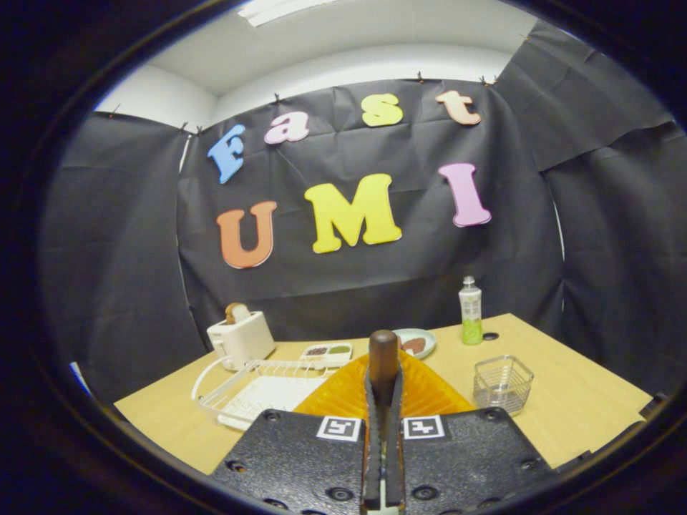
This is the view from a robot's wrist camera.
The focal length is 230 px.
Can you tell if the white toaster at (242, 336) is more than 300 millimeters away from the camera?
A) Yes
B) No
A) Yes
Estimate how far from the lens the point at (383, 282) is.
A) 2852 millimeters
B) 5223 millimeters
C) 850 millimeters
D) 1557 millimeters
C) 850 millimeters
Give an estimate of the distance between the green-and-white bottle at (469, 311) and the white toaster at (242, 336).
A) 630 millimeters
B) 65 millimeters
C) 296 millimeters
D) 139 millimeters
A) 630 millimeters
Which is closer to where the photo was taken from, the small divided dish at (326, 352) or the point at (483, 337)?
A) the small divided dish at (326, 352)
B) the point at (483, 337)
B) the point at (483, 337)
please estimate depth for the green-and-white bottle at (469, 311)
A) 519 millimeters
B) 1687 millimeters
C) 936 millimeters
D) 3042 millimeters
A) 519 millimeters
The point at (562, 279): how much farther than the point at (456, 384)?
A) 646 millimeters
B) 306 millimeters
B) 306 millimeters
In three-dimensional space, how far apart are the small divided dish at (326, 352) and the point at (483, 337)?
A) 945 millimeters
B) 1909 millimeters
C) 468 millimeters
C) 468 millimeters
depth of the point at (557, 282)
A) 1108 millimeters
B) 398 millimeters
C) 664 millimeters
C) 664 millimeters
